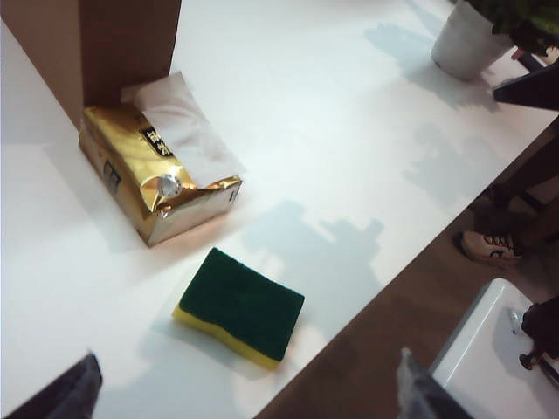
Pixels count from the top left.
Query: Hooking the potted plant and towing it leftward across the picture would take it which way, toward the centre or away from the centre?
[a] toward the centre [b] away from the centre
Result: a
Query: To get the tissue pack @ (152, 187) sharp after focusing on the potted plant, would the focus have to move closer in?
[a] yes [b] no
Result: a
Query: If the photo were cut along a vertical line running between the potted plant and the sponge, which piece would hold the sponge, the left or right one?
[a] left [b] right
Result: a
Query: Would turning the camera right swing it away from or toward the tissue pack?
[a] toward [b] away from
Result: b
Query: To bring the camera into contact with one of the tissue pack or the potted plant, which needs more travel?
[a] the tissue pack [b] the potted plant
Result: b
